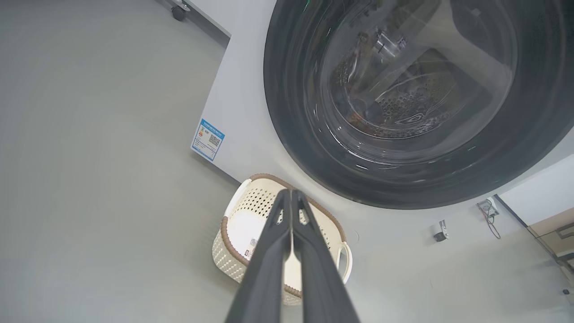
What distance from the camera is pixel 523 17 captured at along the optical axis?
0.242m

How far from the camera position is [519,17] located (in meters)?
0.245

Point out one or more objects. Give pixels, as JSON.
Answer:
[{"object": "basket", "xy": [227, 255]}]
